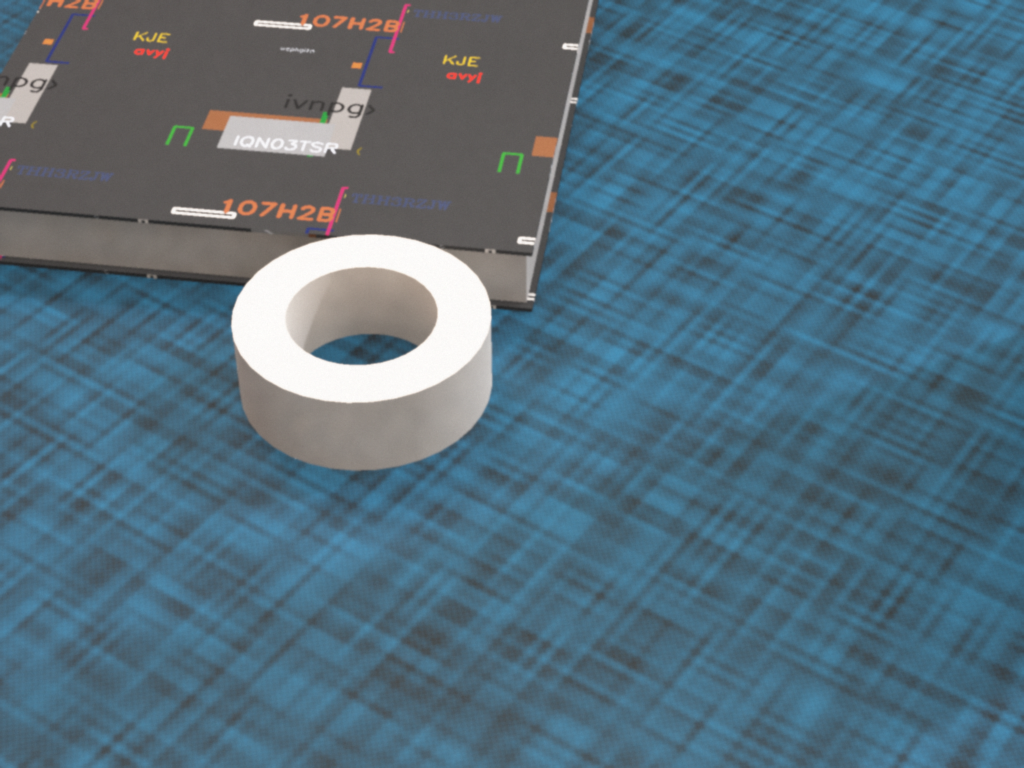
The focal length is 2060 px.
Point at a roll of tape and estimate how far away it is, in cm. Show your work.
Position in the image: (363, 398)
Endpoints: (236, 357), (490, 347)
Size in the image = √((490 − 236)² + (357 − 347)²) = 254 px
True size ≈ 5.2 cm
Distance from the camera = focal length × true size / size in the image = 2060 × 5.2 / 254 = 42.2 cm
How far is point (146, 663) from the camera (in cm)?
38.5
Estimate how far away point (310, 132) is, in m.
0.483
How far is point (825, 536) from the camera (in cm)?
40.8
